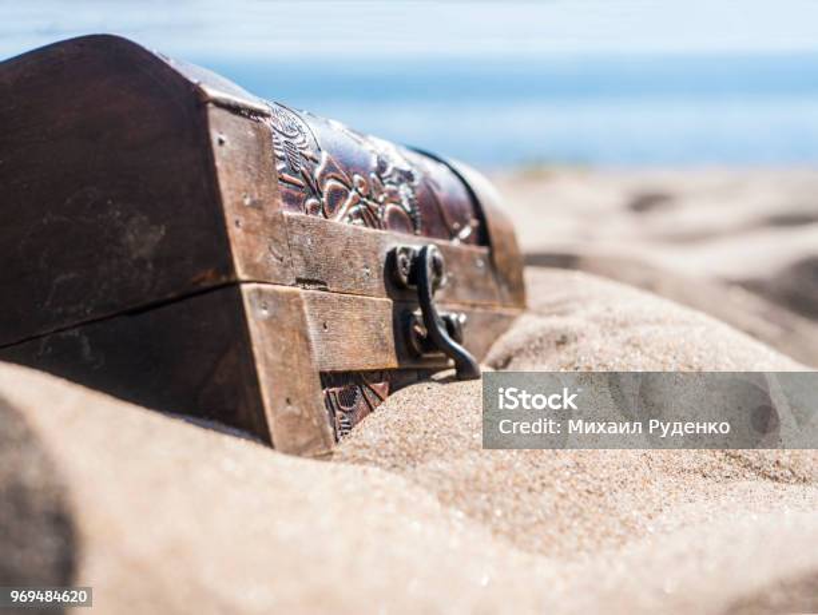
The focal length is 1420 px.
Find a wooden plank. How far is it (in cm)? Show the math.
Location: (377, 328)
Edge pixels: (310, 333), (516, 317)
Span in pixels = sqrt((516 - 310)^2 + (333 - 317)^2) = 207 px
Physical span: about 5.6 cm
Depth = focal length * physical span / span in pixels = 1420 * 5.6 / 207 = 38.4 cm
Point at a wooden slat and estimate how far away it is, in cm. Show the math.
Location: (368, 262)
Edge pixels: (290, 246), (496, 281)
Span in pixels = sqrt((496 - 290)^2 + (281 - 246)^2) = 209 px
Physical span: about 5.7 cm
Depth = focal length * physical span / span in pixels = 1420 * 5.7 / 209 = 38.7 cm
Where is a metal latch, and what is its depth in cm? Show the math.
Location: (429, 318)
Edge pixels: (406, 246), (460, 379)
Span in pixels = sqrt((460 - 406)^2 + (379 - 246)^2) = 144 px
Physical span: about 4.1 cm
Depth = focal length * physical span / span in pixels = 1420 * 4.1 / 144 = 40.4 cm
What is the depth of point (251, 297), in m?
0.338
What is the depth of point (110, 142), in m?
0.353
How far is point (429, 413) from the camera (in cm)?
37.5
